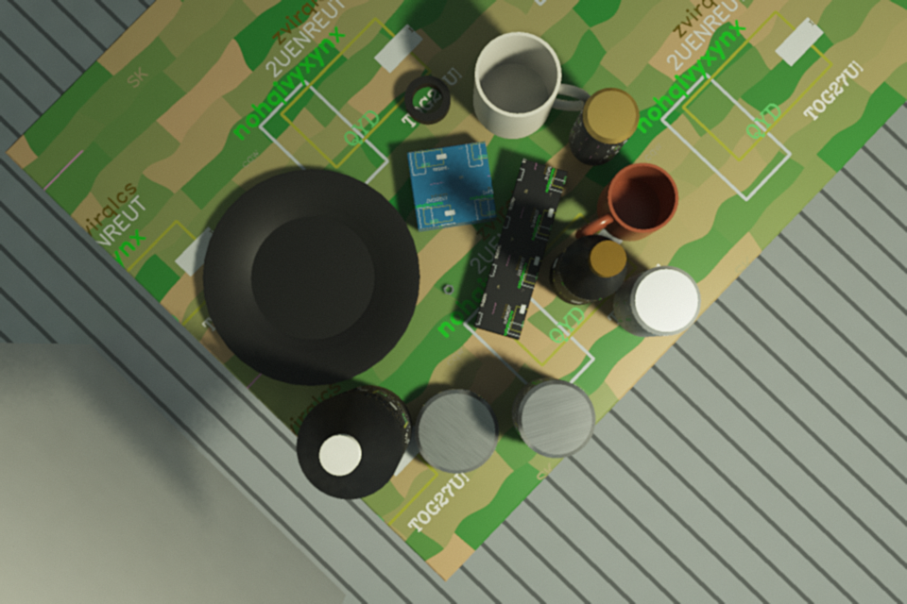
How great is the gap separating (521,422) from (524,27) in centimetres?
42.3

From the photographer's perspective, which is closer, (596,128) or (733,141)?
(596,128)

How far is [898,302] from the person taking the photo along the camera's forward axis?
2084mm

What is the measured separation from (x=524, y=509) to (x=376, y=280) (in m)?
1.01

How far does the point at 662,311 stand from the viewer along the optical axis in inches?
41.11

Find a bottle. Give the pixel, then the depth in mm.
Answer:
(354, 442), 854 mm

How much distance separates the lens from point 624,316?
1.10 m

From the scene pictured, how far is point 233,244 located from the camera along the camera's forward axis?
1158 millimetres

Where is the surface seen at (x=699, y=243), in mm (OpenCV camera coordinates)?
(257, -61, 1169)

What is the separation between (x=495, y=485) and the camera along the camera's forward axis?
1158mm

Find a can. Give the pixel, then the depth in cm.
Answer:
(658,302), 104.4 cm

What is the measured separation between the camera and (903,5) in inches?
46.47

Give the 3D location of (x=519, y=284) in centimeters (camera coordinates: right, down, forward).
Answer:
(6.6, -1.8, 112.9)

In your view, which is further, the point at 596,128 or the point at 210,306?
the point at 210,306

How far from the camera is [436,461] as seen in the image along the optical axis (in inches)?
44.27

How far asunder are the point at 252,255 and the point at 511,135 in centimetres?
29.6

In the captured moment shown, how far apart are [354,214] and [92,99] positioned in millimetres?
304

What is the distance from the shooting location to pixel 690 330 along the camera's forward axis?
6.831 feet

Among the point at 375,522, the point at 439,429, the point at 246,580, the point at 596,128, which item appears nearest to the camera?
the point at 596,128
